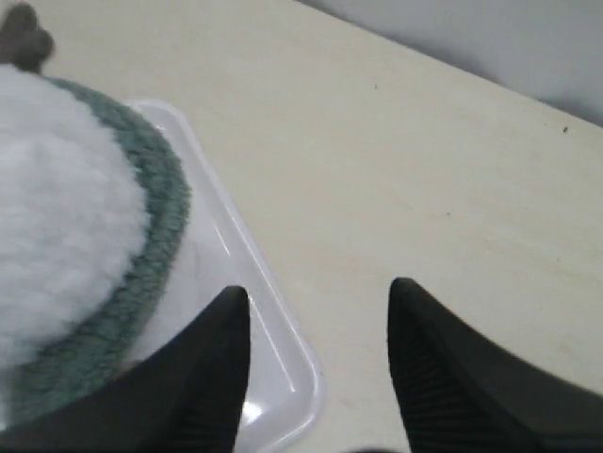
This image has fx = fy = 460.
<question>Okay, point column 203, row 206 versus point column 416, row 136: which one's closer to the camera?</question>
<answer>Point column 203, row 206</answer>
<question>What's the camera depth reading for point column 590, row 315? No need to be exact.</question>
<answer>0.36 metres</answer>
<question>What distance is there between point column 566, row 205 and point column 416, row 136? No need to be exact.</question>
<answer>0.14 metres</answer>
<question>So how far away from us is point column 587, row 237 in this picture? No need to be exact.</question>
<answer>0.39 metres</answer>
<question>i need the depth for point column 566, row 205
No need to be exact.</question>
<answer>0.41 metres</answer>
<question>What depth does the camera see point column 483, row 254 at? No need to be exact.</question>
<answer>0.37 metres</answer>
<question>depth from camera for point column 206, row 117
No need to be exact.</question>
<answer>0.38 metres</answer>
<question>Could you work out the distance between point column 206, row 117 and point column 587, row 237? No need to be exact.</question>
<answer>0.33 metres</answer>
